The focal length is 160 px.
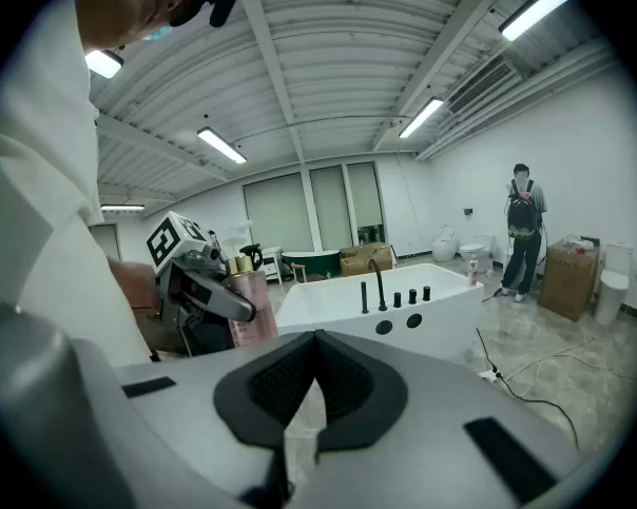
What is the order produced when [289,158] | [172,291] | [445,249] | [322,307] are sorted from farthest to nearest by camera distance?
[289,158]
[445,249]
[322,307]
[172,291]

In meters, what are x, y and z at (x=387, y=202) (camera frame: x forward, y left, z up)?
(3.656, -1.697, 1.266)

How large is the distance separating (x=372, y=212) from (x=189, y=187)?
4.903 meters

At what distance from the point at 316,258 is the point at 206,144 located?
9.580 ft

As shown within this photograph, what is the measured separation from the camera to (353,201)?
3.776 m

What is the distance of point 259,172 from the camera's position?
3402 millimetres

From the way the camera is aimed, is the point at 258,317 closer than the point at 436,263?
Yes

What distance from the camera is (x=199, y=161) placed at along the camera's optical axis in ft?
6.996

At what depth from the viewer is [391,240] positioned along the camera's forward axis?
379.2 centimetres

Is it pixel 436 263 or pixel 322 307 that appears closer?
pixel 322 307

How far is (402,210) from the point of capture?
3.653 meters

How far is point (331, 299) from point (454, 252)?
3445 mm

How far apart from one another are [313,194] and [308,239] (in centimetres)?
112.8

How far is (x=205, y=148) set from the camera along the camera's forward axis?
210.9cm

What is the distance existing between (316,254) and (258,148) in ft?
8.108

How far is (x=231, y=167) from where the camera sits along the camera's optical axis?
3.135 meters

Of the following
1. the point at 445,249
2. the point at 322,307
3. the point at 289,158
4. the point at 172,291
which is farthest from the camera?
the point at 289,158

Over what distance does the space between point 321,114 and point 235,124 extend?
4.334ft

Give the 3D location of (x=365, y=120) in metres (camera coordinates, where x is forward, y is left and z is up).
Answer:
(2.329, -0.862, 2.412)

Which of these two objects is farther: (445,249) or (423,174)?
(423,174)

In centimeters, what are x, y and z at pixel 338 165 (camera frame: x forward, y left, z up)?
(360.1, -48.7, 216.5)

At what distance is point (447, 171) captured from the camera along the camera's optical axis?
9.395 feet

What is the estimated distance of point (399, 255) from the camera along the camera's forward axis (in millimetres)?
3829
